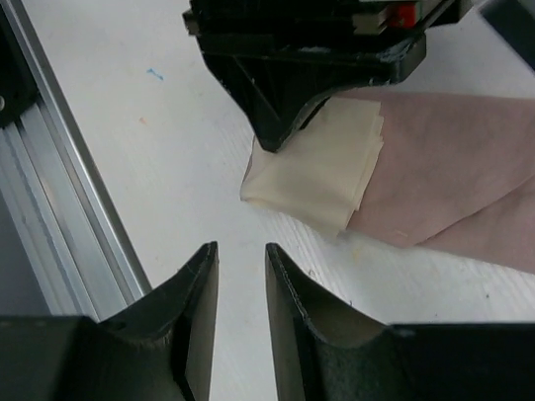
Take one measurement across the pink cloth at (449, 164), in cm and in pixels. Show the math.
Physical span ~ 9.0 cm
Endpoints: (444, 250), (454, 95)
Span in pixels = sqrt((454 - 444)**2 + (250 - 95)**2) = 155 px
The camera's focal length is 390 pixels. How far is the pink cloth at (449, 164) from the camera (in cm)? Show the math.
Depth = focal length * physical span / span in pixels = 390 * 9.0 / 155 = 22.6 cm
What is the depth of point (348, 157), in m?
0.240
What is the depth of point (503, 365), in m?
0.032
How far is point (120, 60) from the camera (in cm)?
30.3
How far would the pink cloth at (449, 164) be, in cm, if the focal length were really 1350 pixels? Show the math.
Depth = focal length * physical span / span in pixels = 1350 * 9.0 / 155 = 78.4 cm
